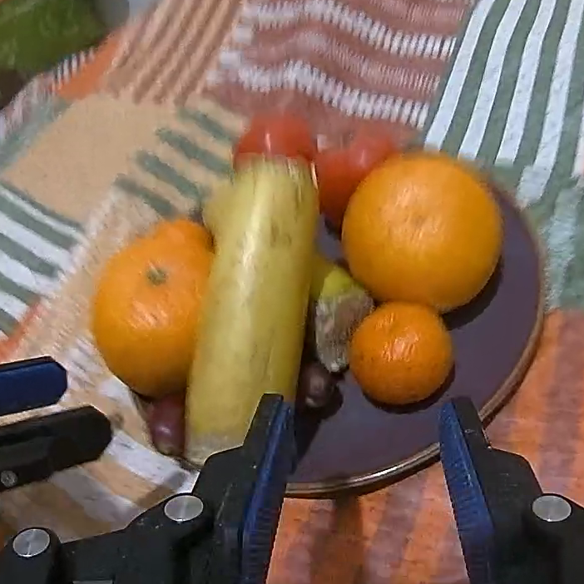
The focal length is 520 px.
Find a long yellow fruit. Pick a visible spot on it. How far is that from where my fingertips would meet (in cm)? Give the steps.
Where the fingertips would meet: at (366, 430), depth ≈ 12.9 cm
Long yellow fruit: at (254, 309), depth ≈ 16.1 cm
Forward = object depth − fingertip depth = 16.1 − 12.9 = 3.2 cm
Right of the fingertips ≈ -3.5 cm
Down from the fingertips ≈ -3.0 cm
Straight-line distance = √(forward² + right² + down²) = √(3.2² + (-3.5)² + (-3.0)²) = 5.6 cm
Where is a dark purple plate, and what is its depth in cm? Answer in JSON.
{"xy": [356, 447], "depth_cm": 17.5}
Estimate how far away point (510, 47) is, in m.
0.329
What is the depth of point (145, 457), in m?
0.191
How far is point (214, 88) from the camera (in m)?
0.343
